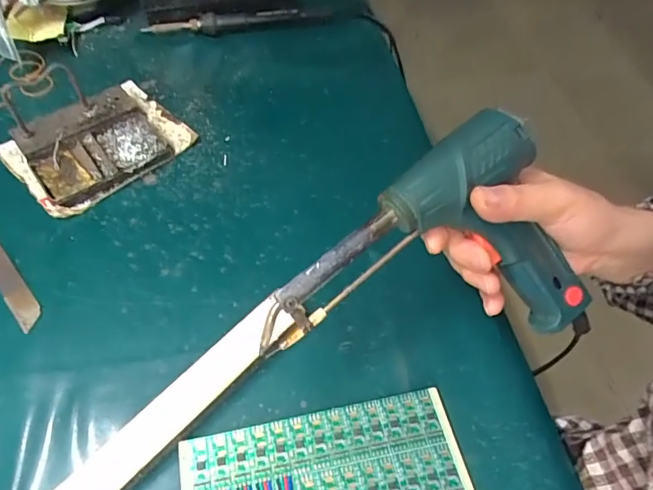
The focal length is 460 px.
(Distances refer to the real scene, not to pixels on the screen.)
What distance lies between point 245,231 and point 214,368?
0.409 feet

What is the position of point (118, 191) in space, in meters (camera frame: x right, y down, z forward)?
(-0.185, -0.047, 0.398)

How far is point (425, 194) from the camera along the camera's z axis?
0.858 feet

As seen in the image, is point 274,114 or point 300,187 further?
point 274,114

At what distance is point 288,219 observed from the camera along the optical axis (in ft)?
1.289

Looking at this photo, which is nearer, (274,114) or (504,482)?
(504,482)

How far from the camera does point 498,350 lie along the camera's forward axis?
330mm

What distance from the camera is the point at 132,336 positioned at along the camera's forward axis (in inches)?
12.77

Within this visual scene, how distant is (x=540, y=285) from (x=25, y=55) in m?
0.544

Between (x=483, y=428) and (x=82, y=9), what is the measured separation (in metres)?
0.584

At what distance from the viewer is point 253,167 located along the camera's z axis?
42.4 centimetres

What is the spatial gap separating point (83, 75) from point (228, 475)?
0.444 metres

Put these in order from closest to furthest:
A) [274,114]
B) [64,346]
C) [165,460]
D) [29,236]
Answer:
[165,460] → [64,346] → [29,236] → [274,114]

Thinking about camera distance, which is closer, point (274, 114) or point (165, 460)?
point (165, 460)

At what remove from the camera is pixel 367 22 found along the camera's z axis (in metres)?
0.554

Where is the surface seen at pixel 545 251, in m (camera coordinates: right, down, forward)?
(0.134, 0.004, 0.297)

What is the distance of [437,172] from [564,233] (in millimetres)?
89

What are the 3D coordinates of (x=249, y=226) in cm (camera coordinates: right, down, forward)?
(-6.5, -1.5, 38.7)

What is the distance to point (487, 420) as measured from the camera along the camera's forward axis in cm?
30.7

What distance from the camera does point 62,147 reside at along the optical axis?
1.326 ft

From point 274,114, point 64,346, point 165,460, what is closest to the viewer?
point 165,460

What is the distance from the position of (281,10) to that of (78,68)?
0.237 m

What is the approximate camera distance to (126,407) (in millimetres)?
299
